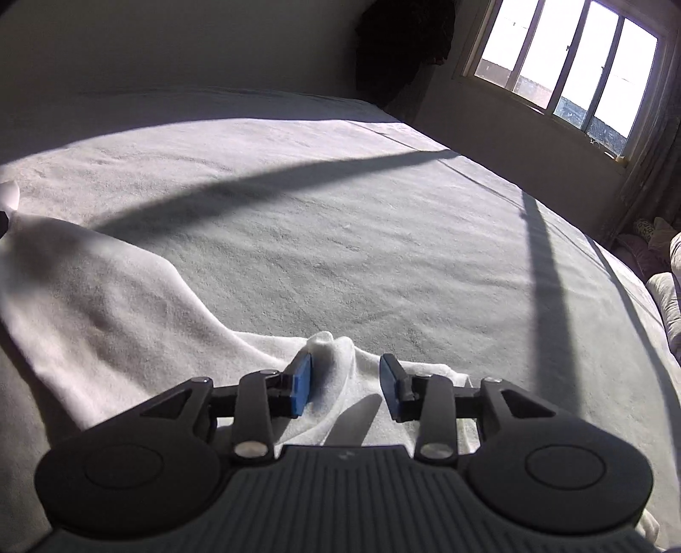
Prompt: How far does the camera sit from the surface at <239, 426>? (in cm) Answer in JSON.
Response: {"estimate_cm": 6.5}

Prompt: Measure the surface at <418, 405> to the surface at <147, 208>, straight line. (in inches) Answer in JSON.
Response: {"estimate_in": 10.2}

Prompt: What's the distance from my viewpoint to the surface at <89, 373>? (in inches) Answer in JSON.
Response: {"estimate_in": 4.3}

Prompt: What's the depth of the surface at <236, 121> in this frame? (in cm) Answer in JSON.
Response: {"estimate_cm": 53.5}

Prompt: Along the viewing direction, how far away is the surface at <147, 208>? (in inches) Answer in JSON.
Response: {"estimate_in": 9.1}

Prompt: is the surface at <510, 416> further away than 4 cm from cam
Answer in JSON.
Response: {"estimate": true}

